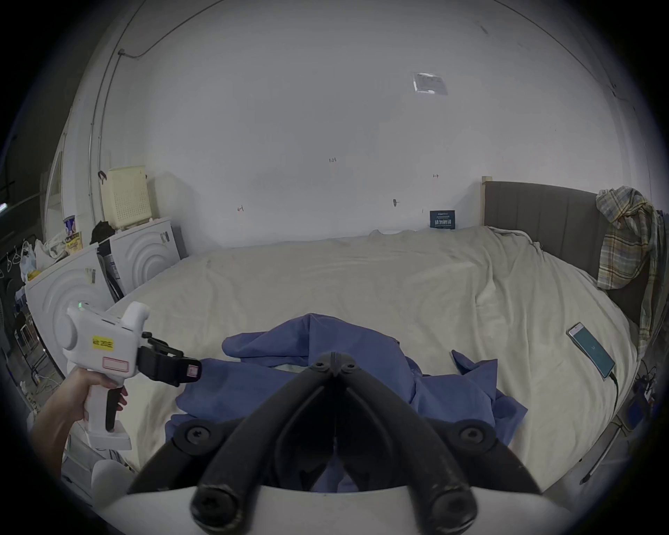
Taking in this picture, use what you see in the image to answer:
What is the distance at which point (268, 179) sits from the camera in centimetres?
110.6

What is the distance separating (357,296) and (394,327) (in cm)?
14.4

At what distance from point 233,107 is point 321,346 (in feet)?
4.897

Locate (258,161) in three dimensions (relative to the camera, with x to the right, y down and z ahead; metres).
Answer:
(-0.475, -0.666, 1.065)

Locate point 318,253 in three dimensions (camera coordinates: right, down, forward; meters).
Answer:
(-0.067, -0.060, 0.836)

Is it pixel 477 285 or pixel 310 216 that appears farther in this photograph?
pixel 310 216

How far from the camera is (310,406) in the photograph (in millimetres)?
66

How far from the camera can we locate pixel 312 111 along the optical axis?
928 millimetres

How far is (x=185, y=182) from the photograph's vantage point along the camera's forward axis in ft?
3.724

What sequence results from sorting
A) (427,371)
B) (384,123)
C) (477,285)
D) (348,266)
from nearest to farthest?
(427,371)
(477,285)
(348,266)
(384,123)

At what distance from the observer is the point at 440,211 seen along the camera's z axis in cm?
108.1

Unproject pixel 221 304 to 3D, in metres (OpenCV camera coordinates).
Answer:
(-0.330, 0.109, 0.511)

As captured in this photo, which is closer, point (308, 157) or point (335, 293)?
point (335, 293)

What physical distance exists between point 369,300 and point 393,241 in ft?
1.588

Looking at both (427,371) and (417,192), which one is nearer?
(427,371)

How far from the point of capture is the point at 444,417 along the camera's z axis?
152 mm

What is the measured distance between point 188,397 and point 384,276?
553mm

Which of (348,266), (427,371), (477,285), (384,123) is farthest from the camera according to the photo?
(384,123)

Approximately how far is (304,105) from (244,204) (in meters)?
0.741

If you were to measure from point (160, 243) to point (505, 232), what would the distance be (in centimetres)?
206.5

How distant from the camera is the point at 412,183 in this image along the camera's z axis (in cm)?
104.4

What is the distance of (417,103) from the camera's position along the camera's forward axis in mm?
845

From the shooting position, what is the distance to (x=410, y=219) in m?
1.121
